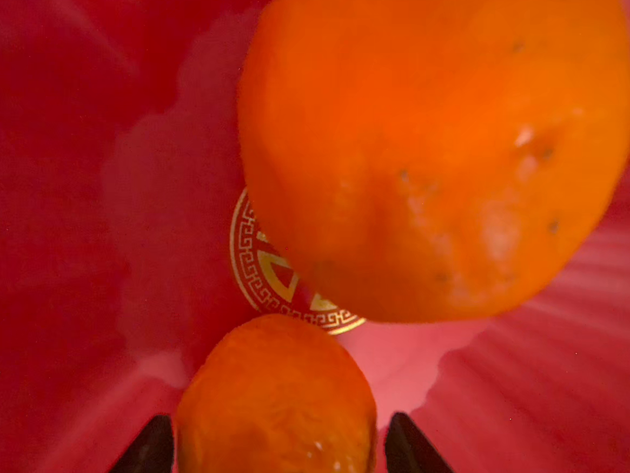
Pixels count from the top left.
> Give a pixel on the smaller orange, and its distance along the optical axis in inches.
(273, 454), 3.2 inches
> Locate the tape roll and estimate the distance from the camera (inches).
no tape roll visible
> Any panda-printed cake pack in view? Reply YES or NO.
NO
